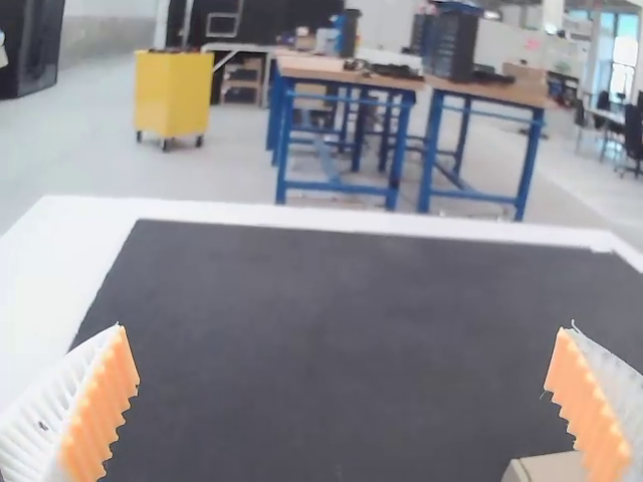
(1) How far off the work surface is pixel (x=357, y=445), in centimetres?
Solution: 0.0 centimetres
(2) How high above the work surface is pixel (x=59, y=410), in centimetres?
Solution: 28.0 centimetres
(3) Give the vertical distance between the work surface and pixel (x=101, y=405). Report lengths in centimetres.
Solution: 27.5 centimetres
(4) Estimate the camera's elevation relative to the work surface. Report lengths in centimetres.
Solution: 35.0 centimetres
